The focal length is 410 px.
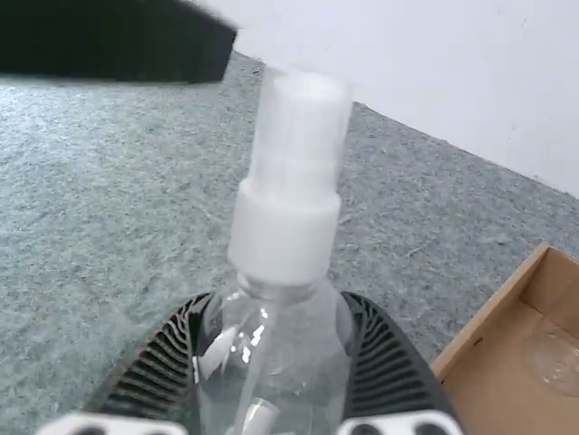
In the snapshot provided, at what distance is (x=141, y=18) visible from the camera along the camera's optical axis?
4.09 inches

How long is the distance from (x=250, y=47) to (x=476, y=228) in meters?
0.418

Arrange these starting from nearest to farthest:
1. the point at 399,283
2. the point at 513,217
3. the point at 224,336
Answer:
the point at 224,336 < the point at 399,283 < the point at 513,217

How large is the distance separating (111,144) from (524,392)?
15.59 inches

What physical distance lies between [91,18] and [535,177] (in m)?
0.433

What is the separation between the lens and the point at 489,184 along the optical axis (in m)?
0.404

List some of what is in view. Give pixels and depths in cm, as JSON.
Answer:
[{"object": "held bottle", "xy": [271, 362], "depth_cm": 9.6}]

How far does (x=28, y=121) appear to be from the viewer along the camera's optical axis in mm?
423

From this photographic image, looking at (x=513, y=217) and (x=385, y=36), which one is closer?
(x=513, y=217)

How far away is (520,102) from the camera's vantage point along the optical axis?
39.4 cm

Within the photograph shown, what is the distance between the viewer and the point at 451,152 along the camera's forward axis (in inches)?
17.43

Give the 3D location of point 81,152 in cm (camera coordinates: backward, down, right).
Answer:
(-38.8, -6.2, -20.5)

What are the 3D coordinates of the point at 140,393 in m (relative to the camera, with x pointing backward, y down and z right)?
(-0.079, 0.034, -0.030)

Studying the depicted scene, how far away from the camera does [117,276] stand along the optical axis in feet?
0.923

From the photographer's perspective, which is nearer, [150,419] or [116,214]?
[150,419]

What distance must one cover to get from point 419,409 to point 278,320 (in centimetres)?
3.4

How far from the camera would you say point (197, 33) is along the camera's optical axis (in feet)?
0.386

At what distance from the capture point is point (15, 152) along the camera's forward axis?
380 mm
